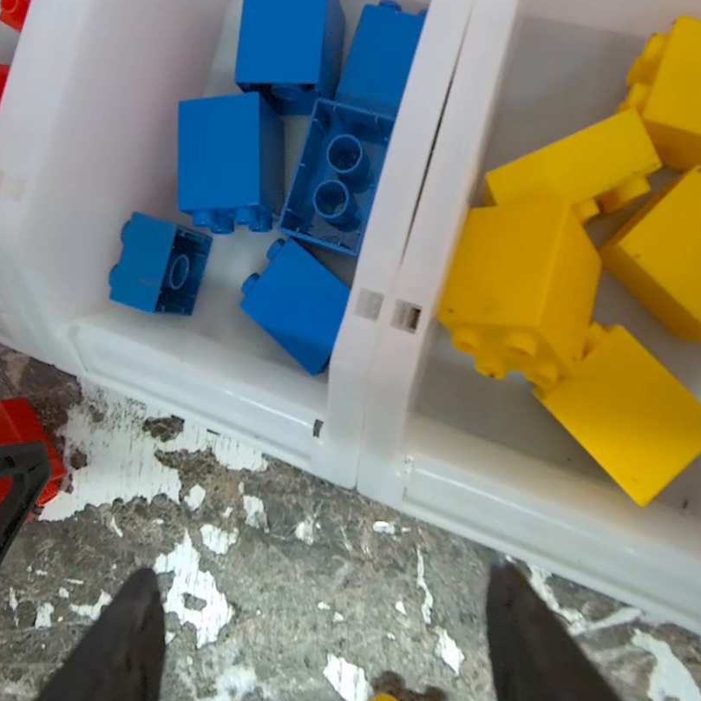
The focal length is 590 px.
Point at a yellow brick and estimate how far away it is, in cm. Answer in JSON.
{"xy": [640, 423], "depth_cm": 17.0}
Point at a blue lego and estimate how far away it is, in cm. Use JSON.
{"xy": [293, 297], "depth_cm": 21.5}
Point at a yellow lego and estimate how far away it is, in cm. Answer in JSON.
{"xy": [698, 257], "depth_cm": 17.0}
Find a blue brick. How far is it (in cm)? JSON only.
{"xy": [230, 167], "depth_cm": 20.8}
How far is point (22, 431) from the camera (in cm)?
24.4
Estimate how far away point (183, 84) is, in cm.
23.2
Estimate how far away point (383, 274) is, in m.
0.147
